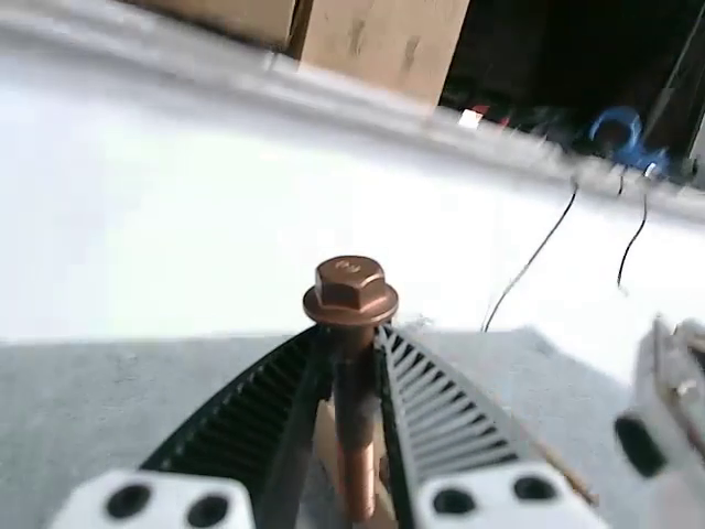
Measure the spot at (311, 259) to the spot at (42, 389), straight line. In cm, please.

27

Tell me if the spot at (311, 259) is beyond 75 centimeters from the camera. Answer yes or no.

No

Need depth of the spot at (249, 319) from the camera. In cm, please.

52

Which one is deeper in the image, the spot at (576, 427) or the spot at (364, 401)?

spot at (576, 427)

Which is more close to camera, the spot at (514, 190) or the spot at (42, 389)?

spot at (42, 389)

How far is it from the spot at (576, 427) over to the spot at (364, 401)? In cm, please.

46

